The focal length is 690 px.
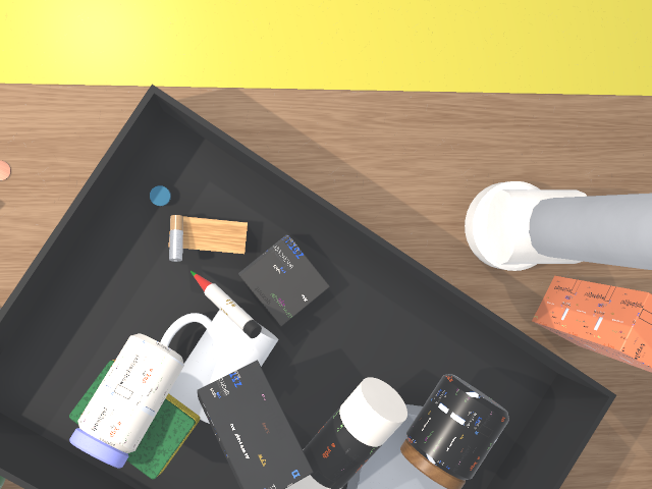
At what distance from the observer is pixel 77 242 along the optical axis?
78.2cm

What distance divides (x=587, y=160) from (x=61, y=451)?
2.383ft

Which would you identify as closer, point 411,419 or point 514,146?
point 411,419

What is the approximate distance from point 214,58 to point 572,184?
921 mm

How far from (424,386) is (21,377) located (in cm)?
47.3

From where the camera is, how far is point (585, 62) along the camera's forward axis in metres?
1.66

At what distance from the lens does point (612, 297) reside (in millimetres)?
737

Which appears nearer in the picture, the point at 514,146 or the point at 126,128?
the point at 126,128

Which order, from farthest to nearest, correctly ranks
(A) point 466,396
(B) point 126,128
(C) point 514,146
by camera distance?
(C) point 514,146
(A) point 466,396
(B) point 126,128

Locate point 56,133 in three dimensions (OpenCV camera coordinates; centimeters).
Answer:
(-30.4, -12.5, 77.6)

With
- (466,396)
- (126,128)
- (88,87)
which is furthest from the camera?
(88,87)

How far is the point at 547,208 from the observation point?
2.301ft

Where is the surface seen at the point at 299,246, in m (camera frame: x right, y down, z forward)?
(-0.032, 0.002, 0.822)

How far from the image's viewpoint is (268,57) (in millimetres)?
1543

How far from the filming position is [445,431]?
2.383 ft

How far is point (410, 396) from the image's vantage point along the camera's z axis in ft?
2.79

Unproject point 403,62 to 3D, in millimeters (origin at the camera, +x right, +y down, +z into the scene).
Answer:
(181, -421, 1592)

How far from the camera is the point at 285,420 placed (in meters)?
0.67

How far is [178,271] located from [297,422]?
23.1 cm

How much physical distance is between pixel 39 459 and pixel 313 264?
36.7 cm

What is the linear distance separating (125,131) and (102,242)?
0.552 ft

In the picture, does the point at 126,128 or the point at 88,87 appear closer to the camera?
the point at 126,128

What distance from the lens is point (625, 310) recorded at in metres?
0.71
